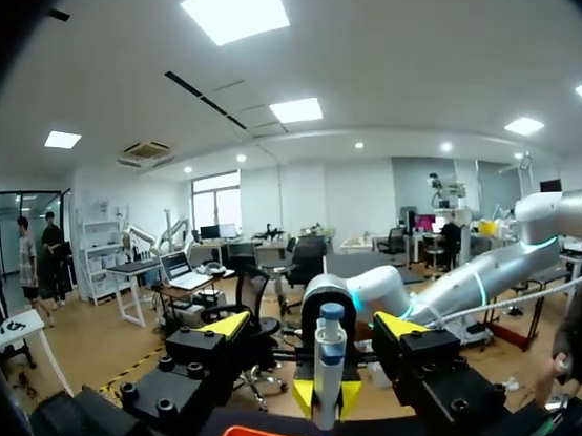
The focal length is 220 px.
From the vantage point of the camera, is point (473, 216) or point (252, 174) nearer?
point (473, 216)

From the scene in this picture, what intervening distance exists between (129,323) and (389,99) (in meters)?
4.469

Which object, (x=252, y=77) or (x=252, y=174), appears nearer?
(x=252, y=77)

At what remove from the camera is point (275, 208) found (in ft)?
17.073

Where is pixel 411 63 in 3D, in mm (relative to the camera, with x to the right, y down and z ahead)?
(1082, -1504, 1510)

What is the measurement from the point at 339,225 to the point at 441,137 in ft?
9.475

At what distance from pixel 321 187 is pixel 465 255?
143.67 inches

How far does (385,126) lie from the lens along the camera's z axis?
3.136m

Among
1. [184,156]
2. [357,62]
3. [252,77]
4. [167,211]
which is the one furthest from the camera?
[184,156]

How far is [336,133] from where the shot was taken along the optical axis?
11.042 ft

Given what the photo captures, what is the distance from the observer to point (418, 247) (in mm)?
4024

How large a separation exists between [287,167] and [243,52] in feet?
12.211

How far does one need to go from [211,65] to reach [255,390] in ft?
8.597

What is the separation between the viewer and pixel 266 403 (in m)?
1.155

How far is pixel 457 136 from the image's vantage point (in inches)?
113.73

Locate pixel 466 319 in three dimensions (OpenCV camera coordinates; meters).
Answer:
(1.742, 1.002, 1.537)

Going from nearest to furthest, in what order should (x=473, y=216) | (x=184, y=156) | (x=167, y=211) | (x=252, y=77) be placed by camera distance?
1. (x=473, y=216)
2. (x=252, y=77)
3. (x=167, y=211)
4. (x=184, y=156)

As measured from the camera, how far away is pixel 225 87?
78.12 inches

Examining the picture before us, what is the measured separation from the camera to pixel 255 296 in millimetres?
1204

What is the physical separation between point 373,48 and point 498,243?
448.4cm

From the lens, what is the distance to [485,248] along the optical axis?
327.8 centimetres

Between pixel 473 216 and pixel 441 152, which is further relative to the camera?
pixel 441 152

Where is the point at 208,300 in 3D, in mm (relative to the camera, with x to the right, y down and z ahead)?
(-939, 907, 2255)
